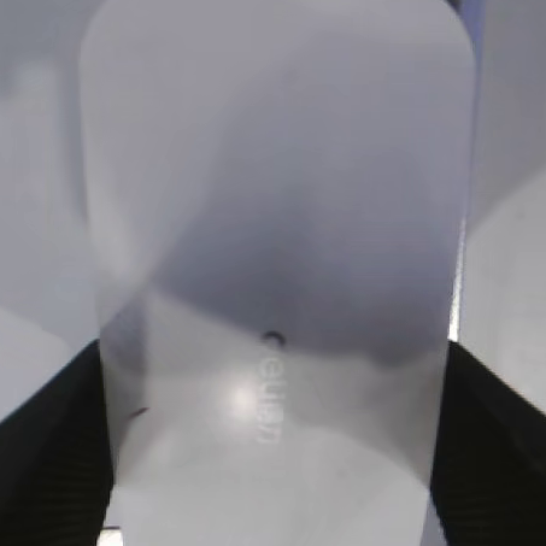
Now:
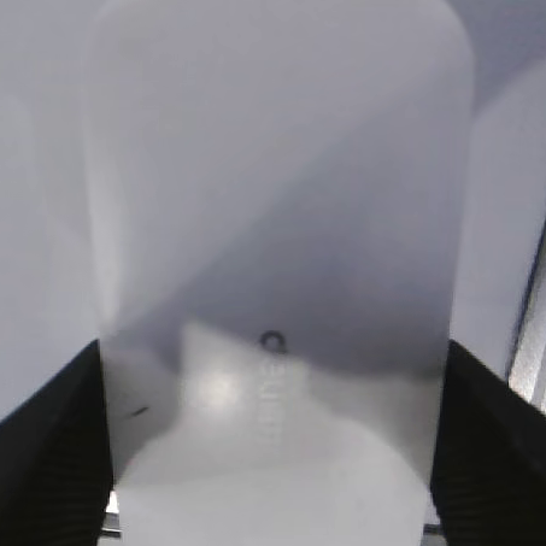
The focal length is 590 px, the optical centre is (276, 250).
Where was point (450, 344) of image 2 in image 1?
on the gripper
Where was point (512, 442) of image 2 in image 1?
on the gripper
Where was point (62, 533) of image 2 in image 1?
on the gripper
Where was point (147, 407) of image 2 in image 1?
moved
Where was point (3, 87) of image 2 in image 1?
out of view
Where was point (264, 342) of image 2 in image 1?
moved
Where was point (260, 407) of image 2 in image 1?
moved
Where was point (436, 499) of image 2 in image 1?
on the gripper
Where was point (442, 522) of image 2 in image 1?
on the gripper
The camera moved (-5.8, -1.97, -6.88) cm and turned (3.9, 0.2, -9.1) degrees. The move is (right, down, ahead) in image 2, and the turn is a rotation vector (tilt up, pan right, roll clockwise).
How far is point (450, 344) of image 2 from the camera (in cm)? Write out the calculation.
Match in image 1: it moves with the camera, so can't triangulate
Estimated depth ≈ 11.3 cm
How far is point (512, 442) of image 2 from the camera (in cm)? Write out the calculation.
Match in image 1: it moves with the camera, so can't triangulate
Estimated depth ≈ 8.0 cm
